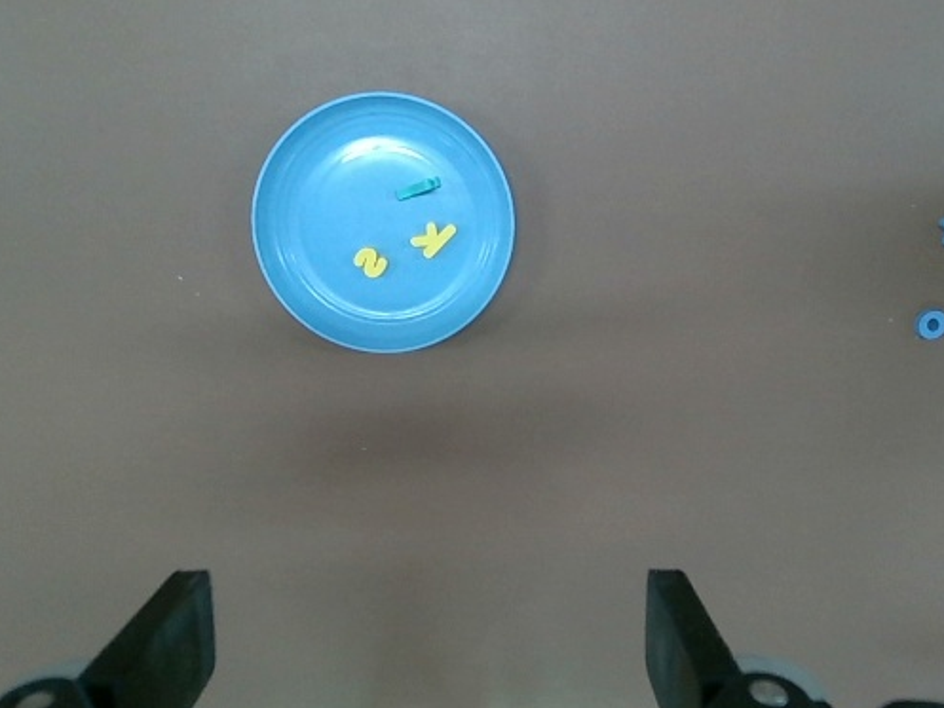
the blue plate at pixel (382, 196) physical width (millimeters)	196
